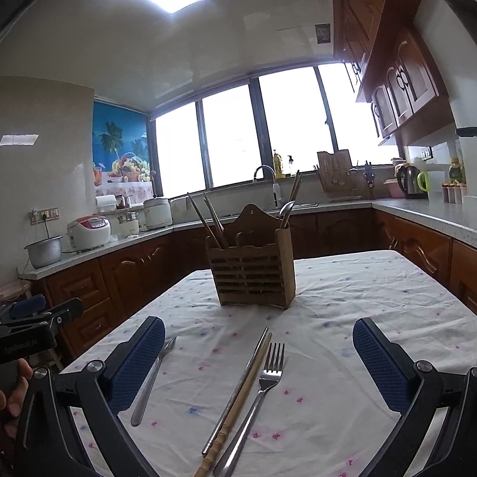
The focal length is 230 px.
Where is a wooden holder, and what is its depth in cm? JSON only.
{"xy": [253, 271], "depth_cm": 39.2}
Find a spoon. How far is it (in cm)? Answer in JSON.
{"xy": [141, 409], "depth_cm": 18.1}
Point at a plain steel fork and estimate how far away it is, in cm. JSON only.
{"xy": [270, 377], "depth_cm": 22.3}
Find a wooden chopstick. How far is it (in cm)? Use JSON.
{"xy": [249, 380], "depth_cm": 22.1}
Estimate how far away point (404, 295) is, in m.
0.328
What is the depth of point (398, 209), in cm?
71.5
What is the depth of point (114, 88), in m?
1.397
